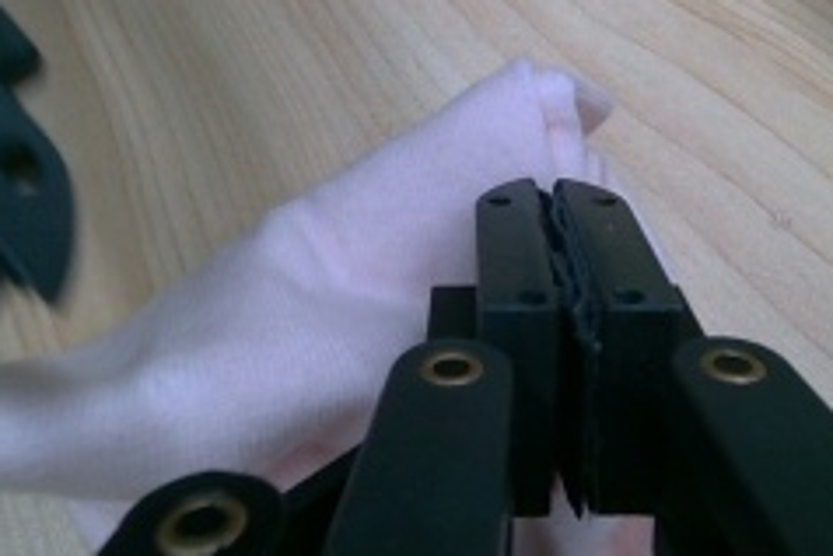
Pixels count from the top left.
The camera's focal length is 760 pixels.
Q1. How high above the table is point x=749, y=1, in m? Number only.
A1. 0.000

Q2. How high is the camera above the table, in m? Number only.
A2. 0.120

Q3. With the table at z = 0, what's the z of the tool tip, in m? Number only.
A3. 0.021

